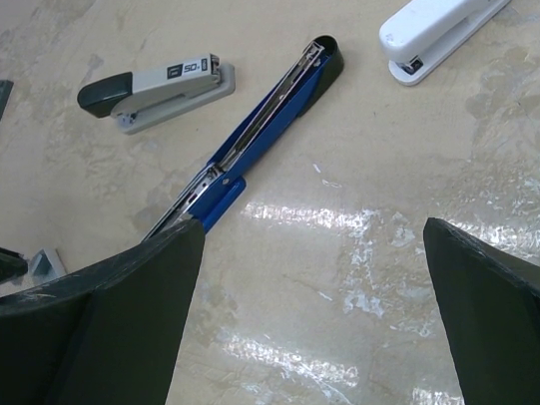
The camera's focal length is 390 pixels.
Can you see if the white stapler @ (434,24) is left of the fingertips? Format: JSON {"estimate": false}
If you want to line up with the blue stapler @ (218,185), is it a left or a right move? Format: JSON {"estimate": "left"}
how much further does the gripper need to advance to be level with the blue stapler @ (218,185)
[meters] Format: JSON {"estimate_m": 0.124}
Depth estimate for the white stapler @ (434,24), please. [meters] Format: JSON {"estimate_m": 0.255}
